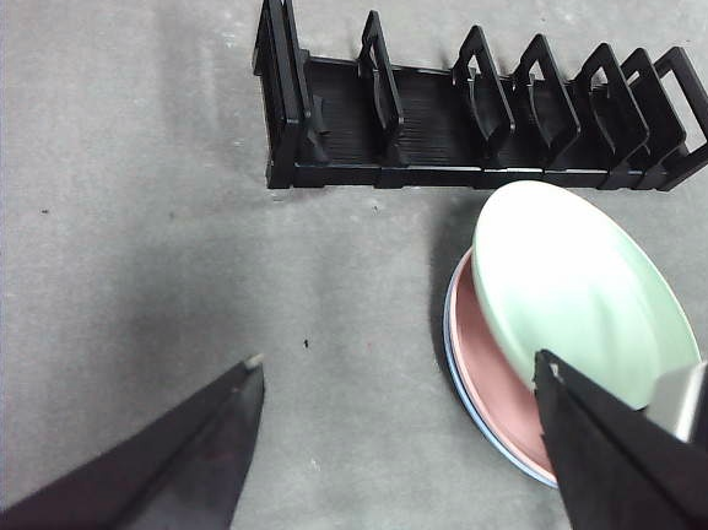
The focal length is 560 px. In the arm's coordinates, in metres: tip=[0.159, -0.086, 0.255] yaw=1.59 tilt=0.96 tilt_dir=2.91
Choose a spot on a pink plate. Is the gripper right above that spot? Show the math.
Pink plate: at (484, 364)
Going straight down, the gripper lands at: (262, 504)
Error right in the image ≈ 0.139 m
Error up in the image ≈ 0.091 m
Image right, in the arm's axes = (cos(yaw), sin(yaw)) = (cos(1.59), sin(1.59)) = (-0.019, 1.000)
Image up, in the arm's axes = (-sin(yaw), cos(yaw)) = (-1.000, -0.019)
Move = error right × image right + error up × image up = 0.139 × (-0.019, 1.000) + 0.091 × (-1.000, -0.019) = (-0.094, 0.137) m
Goal = tip + move = (0.159, -0.086) + (-0.094, 0.137) = (0.065, 0.051) m
Distance to move = √((-0.094)² + 0.137²) = 0.166 m
Lined up (within 0.02 m)? 0.166 ≥ 0.02, so no
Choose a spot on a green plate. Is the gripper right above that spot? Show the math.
Green plate: at (569, 286)
Going straight down, the gripper lands at: (262, 504)
Error right in the image ≈ 0.197 m
Error up in the image ≈ 0.146 m
Image right, in the arm's axes = (cos(yaw), sin(yaw)) = (cos(1.59), sin(1.59)) = (-0.019, 1.000)
Image up, in the arm's axes = (-sin(yaw), cos(yaw)) = (-1.000, -0.019)
Move = error right × image right + error up × image up = 0.197 × (-0.019, 1.000) + 0.146 × (-1.000, -0.019) = (-0.150, 0.194) m
Goal = tip + move = (0.159, -0.086) + (-0.150, 0.194) = (0.009, 0.108) m
Distance to move = √((-0.150)² + 0.194²) = 0.245 m
Lined up (within 0.02 m)? 0.245 ≥ 0.02, so no
